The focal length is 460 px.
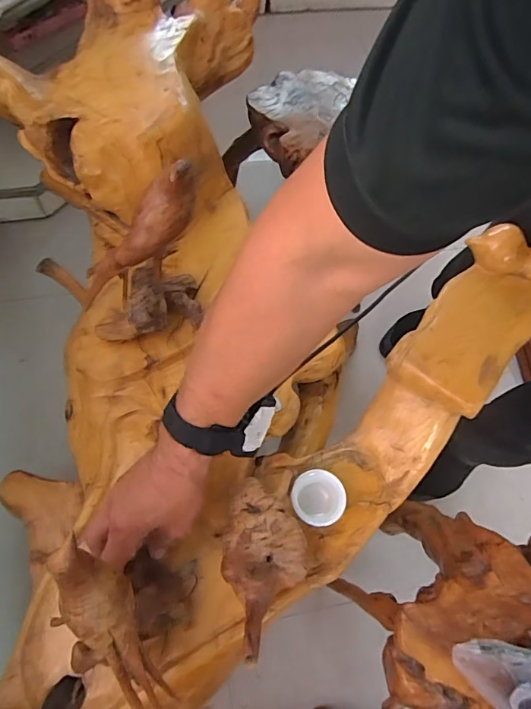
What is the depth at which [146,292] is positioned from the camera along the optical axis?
576 mm

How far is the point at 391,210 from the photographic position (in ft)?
0.762

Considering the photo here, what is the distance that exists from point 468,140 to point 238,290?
17.1 centimetres

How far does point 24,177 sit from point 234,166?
530 mm

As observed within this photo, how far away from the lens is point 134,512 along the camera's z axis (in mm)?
431

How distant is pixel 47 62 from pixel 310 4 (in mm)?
1117

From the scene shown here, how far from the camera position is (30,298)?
3.728 ft

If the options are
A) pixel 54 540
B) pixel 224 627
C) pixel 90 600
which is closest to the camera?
pixel 90 600

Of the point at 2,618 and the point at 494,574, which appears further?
the point at 2,618

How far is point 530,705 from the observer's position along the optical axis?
1.411 ft

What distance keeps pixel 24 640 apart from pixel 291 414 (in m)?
0.389

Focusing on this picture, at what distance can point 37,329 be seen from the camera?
110.5 cm

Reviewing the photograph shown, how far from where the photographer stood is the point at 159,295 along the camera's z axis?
0.578 m

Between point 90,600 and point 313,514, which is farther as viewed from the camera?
point 313,514

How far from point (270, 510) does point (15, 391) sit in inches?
31.52

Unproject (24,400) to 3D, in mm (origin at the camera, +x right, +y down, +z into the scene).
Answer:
(-545, 103, 1031)

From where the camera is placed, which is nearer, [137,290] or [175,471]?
[175,471]

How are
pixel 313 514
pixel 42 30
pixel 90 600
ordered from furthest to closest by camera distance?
pixel 42 30
pixel 313 514
pixel 90 600

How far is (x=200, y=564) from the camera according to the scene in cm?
53.0

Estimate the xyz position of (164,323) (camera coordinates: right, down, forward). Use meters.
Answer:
(-0.129, -0.039, 0.586)

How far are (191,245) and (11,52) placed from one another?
2.669ft

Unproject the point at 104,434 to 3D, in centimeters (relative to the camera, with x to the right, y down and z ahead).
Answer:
(-20.4, 10.1, 58.0)

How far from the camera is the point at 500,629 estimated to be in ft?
1.772
